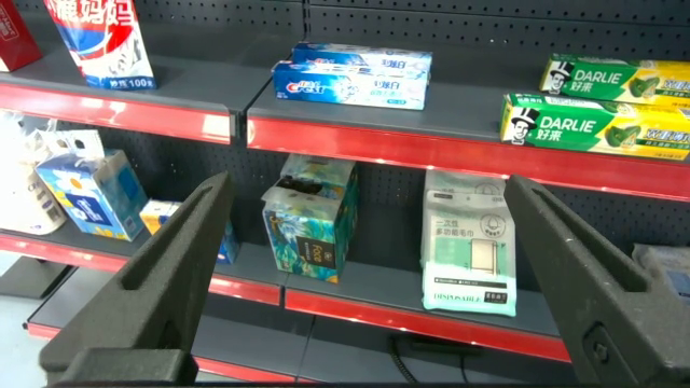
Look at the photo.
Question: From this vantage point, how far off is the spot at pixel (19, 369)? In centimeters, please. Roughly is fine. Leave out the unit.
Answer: 106

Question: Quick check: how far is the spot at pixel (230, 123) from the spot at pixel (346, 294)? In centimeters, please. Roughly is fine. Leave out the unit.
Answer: 40

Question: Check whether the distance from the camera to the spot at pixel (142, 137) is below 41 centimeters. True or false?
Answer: False

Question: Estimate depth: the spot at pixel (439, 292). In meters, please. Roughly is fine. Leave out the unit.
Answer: 0.67

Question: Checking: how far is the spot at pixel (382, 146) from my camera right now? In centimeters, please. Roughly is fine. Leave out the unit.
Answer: 43

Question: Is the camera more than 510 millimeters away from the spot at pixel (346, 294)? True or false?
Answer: True

